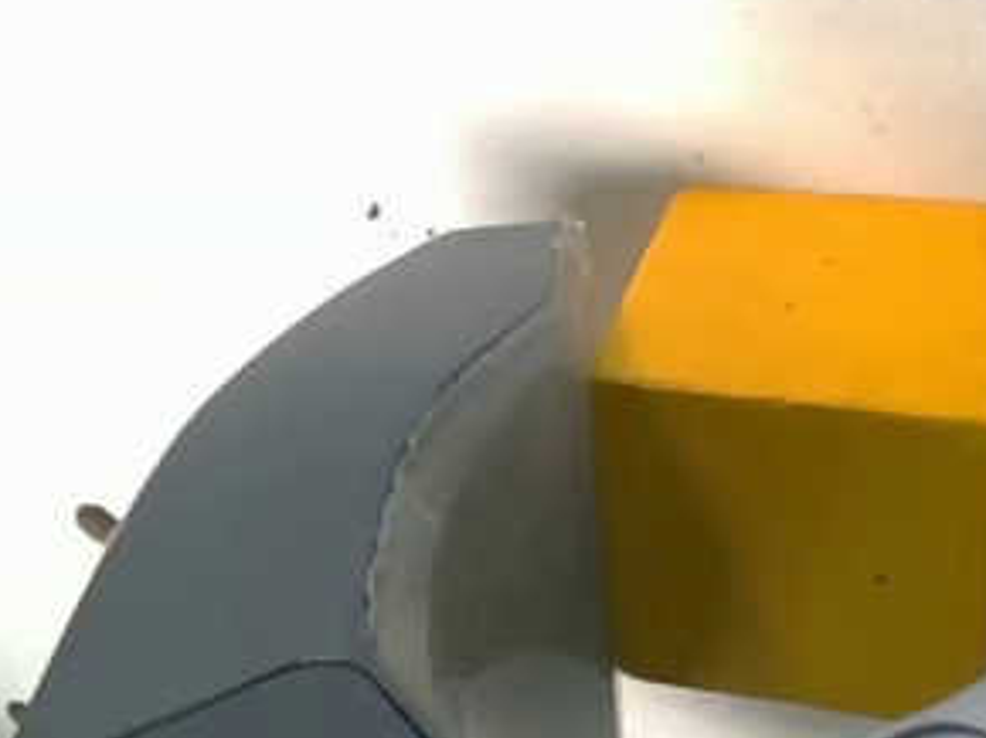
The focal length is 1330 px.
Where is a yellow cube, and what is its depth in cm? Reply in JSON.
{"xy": [817, 443], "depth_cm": 11.8}
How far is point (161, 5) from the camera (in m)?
0.16
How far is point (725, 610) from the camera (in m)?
0.13
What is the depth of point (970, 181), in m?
0.14
